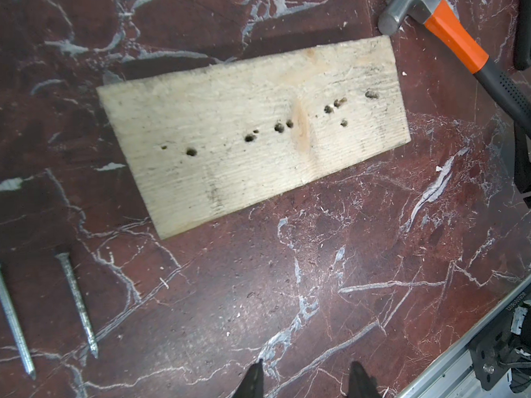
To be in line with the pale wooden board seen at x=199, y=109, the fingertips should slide 6.1 centimetres to the left.
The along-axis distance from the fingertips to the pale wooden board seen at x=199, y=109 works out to 10.3 centimetres.
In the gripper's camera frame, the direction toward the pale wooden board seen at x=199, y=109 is up.
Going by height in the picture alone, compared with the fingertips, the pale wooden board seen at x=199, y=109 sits higher.
